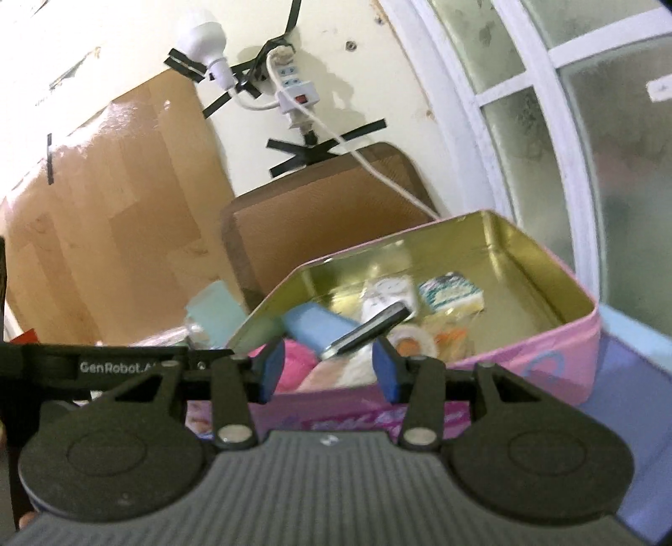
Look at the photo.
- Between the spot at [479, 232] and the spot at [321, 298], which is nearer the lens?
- the spot at [479, 232]
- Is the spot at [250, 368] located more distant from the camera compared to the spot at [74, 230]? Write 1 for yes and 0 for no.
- 0
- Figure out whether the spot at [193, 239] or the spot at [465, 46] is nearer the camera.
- the spot at [465, 46]
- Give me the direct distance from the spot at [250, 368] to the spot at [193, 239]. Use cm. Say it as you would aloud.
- fifty-one centimetres
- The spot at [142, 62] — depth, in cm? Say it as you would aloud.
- forty-six centimetres
